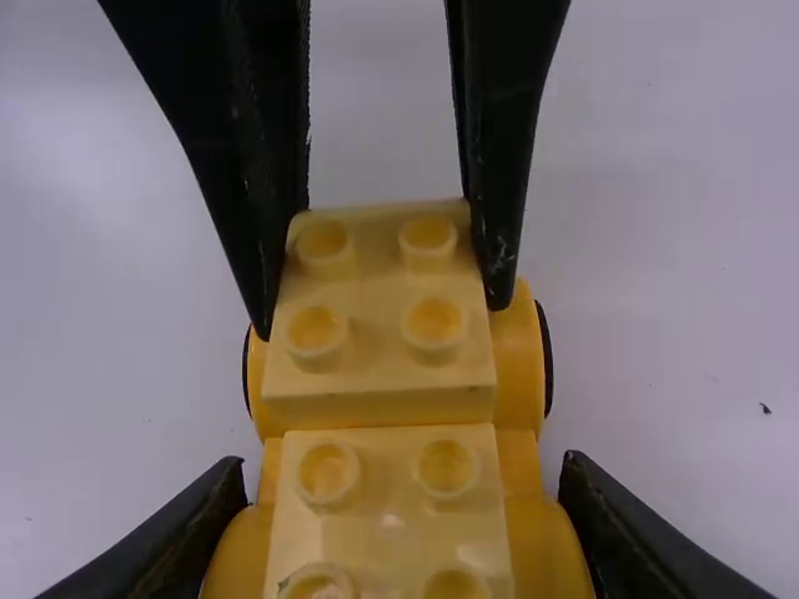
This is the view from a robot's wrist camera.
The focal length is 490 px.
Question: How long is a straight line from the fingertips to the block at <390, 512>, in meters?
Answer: 0.032

